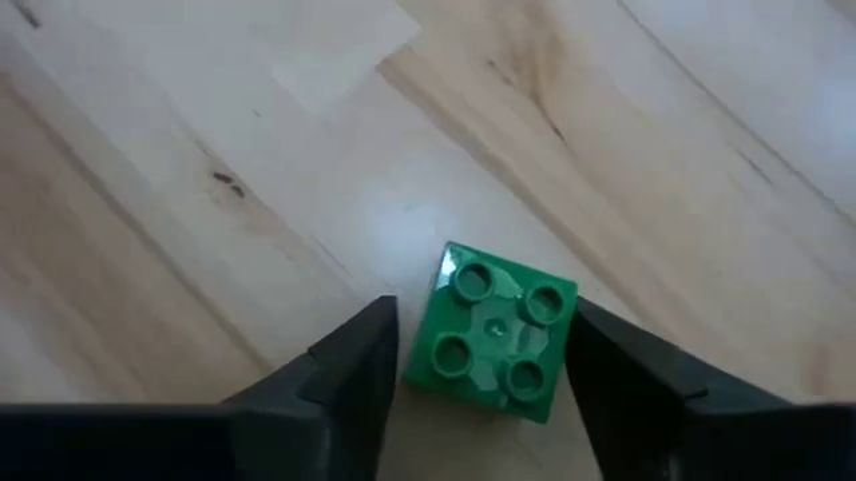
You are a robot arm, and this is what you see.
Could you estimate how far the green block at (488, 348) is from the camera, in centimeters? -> I'd estimate 9 centimeters.
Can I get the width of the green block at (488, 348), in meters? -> The green block at (488, 348): about 0.03 meters.
